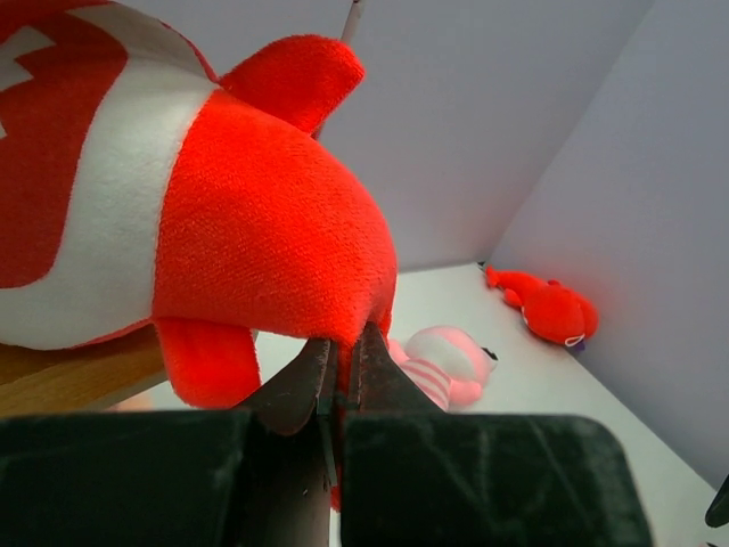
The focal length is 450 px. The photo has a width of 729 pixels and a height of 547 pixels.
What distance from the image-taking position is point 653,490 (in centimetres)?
59.9

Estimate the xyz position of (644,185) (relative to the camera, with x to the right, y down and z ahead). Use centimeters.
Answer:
(45.5, -15.6, 72.7)

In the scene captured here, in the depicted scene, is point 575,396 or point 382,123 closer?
point 382,123

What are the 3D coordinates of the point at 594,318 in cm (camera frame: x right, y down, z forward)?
(39.0, 6.7, 76.4)

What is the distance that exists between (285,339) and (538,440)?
553mm

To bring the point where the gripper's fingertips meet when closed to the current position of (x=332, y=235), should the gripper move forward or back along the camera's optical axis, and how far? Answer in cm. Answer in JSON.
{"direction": "back", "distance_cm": 2.5}

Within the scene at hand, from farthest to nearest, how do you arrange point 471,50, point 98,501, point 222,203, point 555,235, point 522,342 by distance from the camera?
1. point 555,235
2. point 522,342
3. point 471,50
4. point 222,203
5. point 98,501

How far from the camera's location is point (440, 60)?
53.9 cm

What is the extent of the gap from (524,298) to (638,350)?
205 mm

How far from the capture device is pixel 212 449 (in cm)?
3.2

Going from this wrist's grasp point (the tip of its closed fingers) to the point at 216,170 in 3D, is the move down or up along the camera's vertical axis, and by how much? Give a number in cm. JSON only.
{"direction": "up", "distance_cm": 4.6}

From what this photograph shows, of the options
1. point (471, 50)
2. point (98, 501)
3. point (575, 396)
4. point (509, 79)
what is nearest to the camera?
point (98, 501)

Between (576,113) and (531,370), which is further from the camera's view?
(576,113)

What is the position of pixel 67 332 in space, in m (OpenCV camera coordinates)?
(-0.089, 0.015, 0.130)

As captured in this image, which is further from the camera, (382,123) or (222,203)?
(382,123)

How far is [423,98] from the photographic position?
564 millimetres

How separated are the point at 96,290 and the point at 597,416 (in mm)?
734

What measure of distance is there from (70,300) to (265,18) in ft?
1.214

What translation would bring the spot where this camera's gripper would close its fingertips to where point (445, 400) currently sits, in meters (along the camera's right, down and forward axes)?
(0.095, 0.121, 0.358)

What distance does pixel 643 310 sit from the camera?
0.745 m

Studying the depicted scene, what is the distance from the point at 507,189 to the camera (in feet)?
2.680

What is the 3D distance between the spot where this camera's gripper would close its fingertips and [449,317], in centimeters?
61.0

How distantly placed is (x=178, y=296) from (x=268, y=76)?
7.3 centimetres

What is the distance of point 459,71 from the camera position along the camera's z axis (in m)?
0.567

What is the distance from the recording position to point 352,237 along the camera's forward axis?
0.126 m

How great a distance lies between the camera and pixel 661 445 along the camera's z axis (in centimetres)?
68.6

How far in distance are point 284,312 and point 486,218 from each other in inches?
30.49
